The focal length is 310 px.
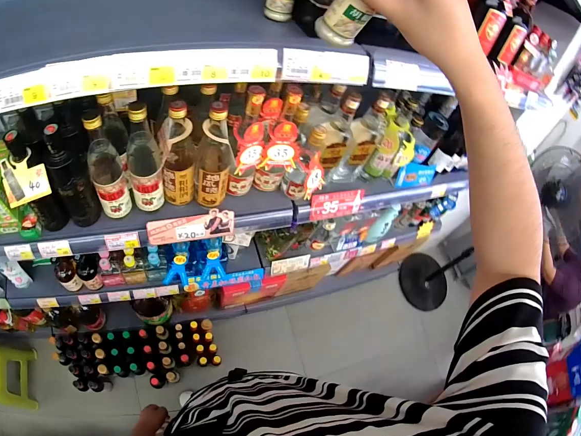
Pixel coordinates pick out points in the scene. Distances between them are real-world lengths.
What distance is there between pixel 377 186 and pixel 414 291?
124.6 centimetres

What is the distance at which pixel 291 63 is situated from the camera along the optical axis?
352mm

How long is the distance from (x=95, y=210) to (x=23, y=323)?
907 millimetres

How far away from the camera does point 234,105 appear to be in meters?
0.589

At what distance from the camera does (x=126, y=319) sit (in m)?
1.195

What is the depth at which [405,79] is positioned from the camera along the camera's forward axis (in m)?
0.427

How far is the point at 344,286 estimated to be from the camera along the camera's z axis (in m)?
1.585

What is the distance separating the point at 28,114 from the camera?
1.260 feet

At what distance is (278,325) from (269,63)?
4.585ft

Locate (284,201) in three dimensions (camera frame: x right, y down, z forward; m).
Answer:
(-0.015, -0.039, 0.713)

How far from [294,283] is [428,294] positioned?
105.7cm

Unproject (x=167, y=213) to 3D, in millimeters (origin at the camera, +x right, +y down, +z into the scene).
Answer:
(-250, -8, 607)

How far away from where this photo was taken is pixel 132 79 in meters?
0.282

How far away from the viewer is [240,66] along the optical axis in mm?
328

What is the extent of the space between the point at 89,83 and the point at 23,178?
253mm

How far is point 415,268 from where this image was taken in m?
1.750

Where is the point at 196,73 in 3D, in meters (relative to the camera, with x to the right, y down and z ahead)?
(-0.101, -0.161, 0.309)
